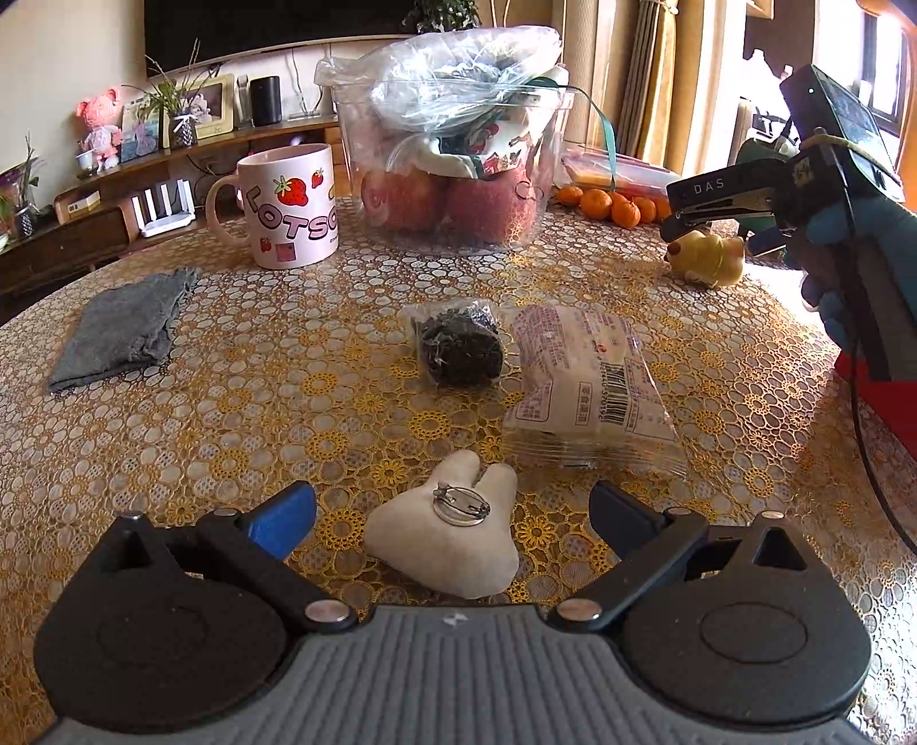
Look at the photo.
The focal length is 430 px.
Were this image turned on its side counterclockwise, would the metal pin be shown above or below the pink strawberry mug?
above
Seen from in front of a backlit sign showing this photo, does the cream plush brooch appear to the right or left of the sealed snack packet at pixel (590, 384)?
left
A vertical line sweeps across the photo from left to right. Which does it reach last, the sealed snack packet at pixel (590, 384) or the cream plush brooch?
the sealed snack packet
Cutting a taut straight cable from the camera to each object, which object, the metal pin or the pink strawberry mug, gets the shorter cable?
the metal pin
Moving the center of a region of interest from the pink strawberry mug over to the metal pin, is the horizontal move to the right or left?
right
Suppose a person claims the pink strawberry mug is closer to the lens than the metal pin. Is that person right or wrong?
wrong
